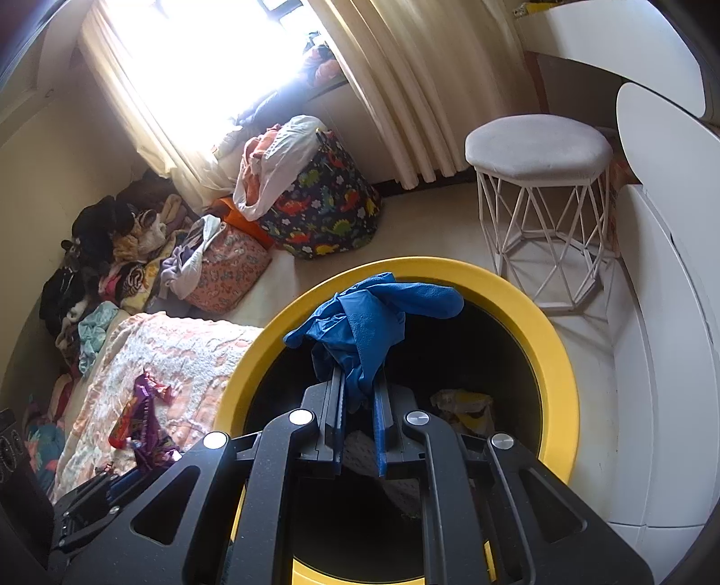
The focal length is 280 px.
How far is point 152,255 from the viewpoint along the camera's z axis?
1.425 metres

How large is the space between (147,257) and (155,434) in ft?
5.434

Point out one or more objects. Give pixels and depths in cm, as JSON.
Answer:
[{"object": "yellow-rimmed bin", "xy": [558, 360], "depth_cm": 12.2}, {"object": "blue glove", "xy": [373, 315], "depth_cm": 11.3}]

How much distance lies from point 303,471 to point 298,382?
203 mm

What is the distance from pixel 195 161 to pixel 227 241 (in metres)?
0.600

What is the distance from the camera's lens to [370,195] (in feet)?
4.026

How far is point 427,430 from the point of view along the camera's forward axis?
0.238 feet

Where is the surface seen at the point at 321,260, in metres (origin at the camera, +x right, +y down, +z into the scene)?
(-0.185, -0.155, 1.311)

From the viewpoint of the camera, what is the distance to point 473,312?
20.2 cm

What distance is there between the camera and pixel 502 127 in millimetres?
516

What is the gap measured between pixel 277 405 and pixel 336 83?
1279mm

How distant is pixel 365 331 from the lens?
0.107m

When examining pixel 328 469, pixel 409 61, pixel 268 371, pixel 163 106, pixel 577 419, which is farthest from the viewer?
pixel 163 106

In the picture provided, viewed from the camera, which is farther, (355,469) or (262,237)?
(262,237)

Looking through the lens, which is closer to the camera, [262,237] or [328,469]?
[328,469]

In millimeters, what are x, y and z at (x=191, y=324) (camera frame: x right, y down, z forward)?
(-317, 59, 449)

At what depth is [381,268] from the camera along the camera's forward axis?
9.61 inches

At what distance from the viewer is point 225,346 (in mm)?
324
